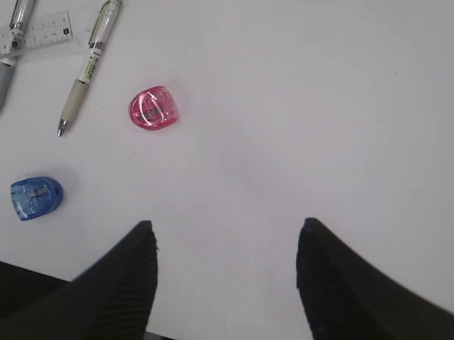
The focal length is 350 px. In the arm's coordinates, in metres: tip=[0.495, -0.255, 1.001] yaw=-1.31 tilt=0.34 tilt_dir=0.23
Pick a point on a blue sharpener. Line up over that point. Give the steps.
Blue sharpener: at (37, 196)
Spot straight below the gripper: (218, 163)
Offset right in the image ≈ -0.162 m
Offset up in the image ≈ -0.026 m
Image right, in the arm's axes = (cos(yaw), sin(yaw)) = (cos(-1.31), sin(-1.31)) = (0.258, -0.966)
Image up, in the arm's axes = (-sin(yaw), cos(yaw)) = (0.966, 0.258)
Move = offset right · image right + offset up · image up = -0.162 · (0.258, -0.966) + (-0.026) · (0.966, 0.258) = (-0.067, 0.150) m
Target = tip + move = (0.495, -0.255) + (-0.067, 0.150) = (0.428, -0.105) m
Length of the move = √((-0.067)² + 0.150²) = 0.164 m
Lined up before moving (within 0.02 m)? 0.164 ≥ 0.02, so no
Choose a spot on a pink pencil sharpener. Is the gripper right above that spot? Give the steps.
Pink pencil sharpener: at (153, 111)
Spot straight below the gripper: (218, 163)
Offset right in the image ≈ -0.058 m
Offset up in the image ≈ 0.050 m
Image right, in the arm's axes = (cos(yaw), sin(yaw)) = (cos(-1.31), sin(-1.31)) = (0.258, -0.966)
Image up, in the arm's axes = (-sin(yaw), cos(yaw)) = (0.966, 0.258)
Move = offset right · image right + offset up · image up = -0.058 · (0.258, -0.966) + 0.050 · (0.966, 0.258) = (0.033, 0.069) m
Target = tip + move = (0.495, -0.255) + (0.033, 0.069) = (0.528, -0.186) m
Length of the move = √(0.033² + 0.069²) = 0.076 m
Lined up (within 0.02 m)? 0.076 ≥ 0.02, so no
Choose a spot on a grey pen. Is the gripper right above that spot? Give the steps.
Grey pen: at (19, 13)
Spot straight below the gripper: (218, 163)
Offset right in the image ≈ -0.181 m
Offset up in the image ≈ 0.139 m
Image right, in the arm's axes = (cos(yaw), sin(yaw)) = (cos(-1.31), sin(-1.31)) = (0.258, -0.966)
Image up, in the arm's axes = (-sin(yaw), cos(yaw)) = (0.966, 0.258)
Move = offset right · image right + offset up · image up = -0.181 · (0.258, -0.966) + 0.139 · (0.966, 0.258) = (0.088, 0.211) m
Target = tip + move = (0.495, -0.255) + (0.088, 0.211) = (0.583, -0.044) m
Length of the move = √(0.088² + 0.211²) = 0.229 m
Lined up (within 0.02 m)? 0.229 ≥ 0.02, so no
